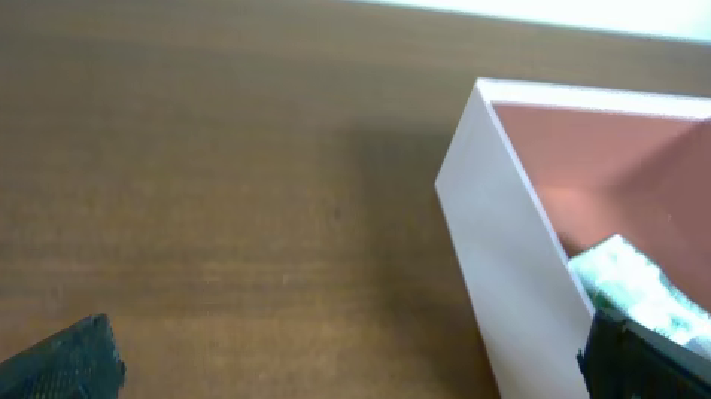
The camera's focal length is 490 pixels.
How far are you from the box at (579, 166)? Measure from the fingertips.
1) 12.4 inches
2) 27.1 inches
1
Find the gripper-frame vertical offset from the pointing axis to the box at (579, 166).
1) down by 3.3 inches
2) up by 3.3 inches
1
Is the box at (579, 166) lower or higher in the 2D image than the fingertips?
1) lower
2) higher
2
